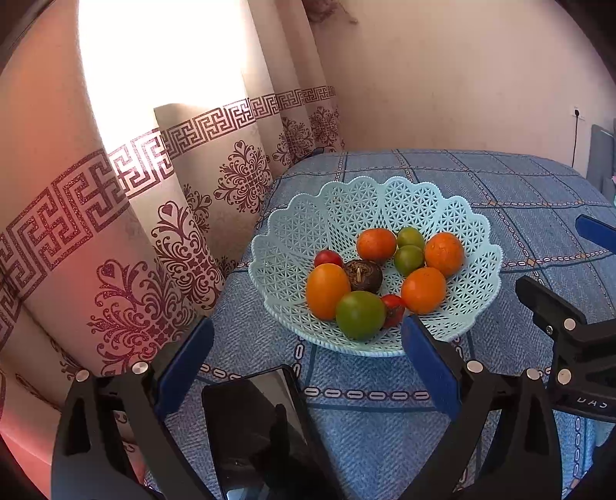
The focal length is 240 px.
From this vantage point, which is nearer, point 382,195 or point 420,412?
point 420,412

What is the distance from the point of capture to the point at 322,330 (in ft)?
0.54

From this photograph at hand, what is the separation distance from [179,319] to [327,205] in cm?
19.8

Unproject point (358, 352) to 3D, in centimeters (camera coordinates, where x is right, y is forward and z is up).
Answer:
(3.0, 12.1, -5.6)

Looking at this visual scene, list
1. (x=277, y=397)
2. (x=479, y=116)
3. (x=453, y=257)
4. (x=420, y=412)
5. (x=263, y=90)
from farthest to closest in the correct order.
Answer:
1. (x=479, y=116)
2. (x=263, y=90)
3. (x=453, y=257)
4. (x=277, y=397)
5. (x=420, y=412)

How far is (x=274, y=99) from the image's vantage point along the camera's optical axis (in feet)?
1.43

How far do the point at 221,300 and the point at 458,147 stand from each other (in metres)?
1.25

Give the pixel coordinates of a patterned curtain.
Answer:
(153, 239)

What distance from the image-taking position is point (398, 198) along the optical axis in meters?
0.26

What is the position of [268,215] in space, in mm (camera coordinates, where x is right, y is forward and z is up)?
(-58, 364, 57)

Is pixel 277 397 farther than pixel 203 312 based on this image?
No

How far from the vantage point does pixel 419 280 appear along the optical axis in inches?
6.55

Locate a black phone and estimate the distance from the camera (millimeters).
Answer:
[253, 419], 132 millimeters

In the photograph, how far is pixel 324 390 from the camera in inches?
5.80

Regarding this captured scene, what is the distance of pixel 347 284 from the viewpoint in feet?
0.58

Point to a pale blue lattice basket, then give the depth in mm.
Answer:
(339, 207), 273 mm

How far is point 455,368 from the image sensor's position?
6.2 cm

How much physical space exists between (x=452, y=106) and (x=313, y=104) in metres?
0.72

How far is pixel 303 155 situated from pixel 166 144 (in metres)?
0.42

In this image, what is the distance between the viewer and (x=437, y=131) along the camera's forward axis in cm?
91.6
